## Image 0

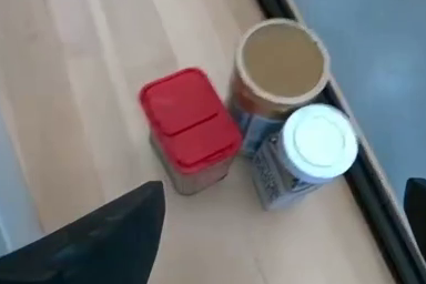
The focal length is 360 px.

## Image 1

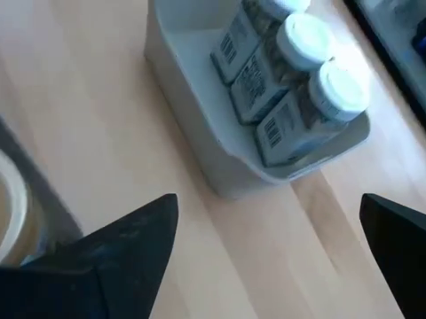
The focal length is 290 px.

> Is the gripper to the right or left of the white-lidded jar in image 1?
left
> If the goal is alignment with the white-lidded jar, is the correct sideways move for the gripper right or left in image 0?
right
